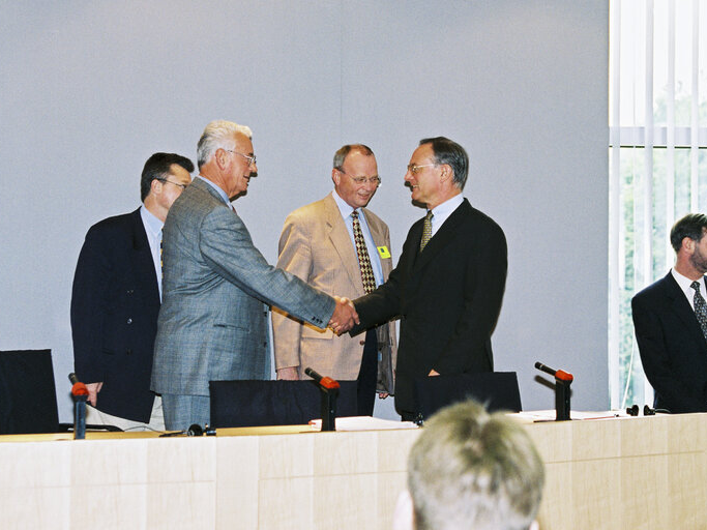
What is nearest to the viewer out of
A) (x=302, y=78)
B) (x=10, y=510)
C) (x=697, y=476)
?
(x=10, y=510)

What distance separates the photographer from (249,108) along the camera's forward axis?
5205mm

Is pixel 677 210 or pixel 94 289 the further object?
pixel 677 210

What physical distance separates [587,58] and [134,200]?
120 inches

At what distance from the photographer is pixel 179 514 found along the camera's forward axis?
2233 millimetres

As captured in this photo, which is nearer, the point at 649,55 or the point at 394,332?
the point at 394,332

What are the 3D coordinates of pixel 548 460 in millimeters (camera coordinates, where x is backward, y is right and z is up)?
(-2657, 589, -591)

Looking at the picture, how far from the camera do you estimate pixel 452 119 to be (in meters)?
5.52

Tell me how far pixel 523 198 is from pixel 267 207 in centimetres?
164

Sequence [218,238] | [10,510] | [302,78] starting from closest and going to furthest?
[10,510] < [218,238] < [302,78]

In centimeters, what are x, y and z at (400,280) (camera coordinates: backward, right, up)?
(-441, 23, -8)

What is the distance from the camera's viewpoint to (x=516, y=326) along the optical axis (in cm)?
558

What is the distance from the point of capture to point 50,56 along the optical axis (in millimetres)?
4972

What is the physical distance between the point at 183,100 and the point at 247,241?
169 cm

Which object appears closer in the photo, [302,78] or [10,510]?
[10,510]

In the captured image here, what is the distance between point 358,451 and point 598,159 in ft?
12.6

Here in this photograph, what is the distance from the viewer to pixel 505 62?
5.61m

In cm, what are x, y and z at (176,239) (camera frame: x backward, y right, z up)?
(-379, -77, 11)

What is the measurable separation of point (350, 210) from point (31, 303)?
1.88 metres

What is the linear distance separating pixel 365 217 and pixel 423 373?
1.32 m

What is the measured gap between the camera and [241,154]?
3930mm

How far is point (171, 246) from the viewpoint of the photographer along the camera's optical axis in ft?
12.5

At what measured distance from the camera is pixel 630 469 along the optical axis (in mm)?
2745
